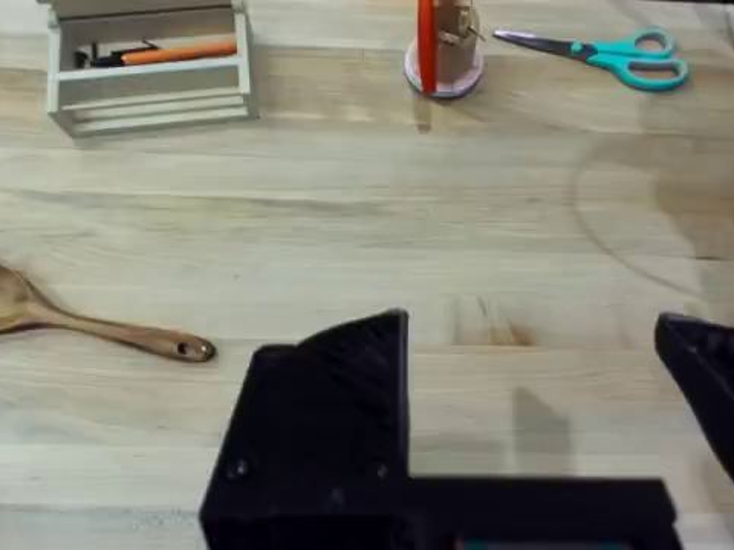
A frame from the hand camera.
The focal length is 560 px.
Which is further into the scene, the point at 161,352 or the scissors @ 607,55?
I'd go with the scissors @ 607,55.
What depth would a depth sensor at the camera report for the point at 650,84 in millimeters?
571 mm or so.
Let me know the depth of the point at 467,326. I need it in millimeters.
I'd say 499 mm.
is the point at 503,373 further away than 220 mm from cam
Yes.
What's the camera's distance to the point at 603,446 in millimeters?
It's 459 mm away.
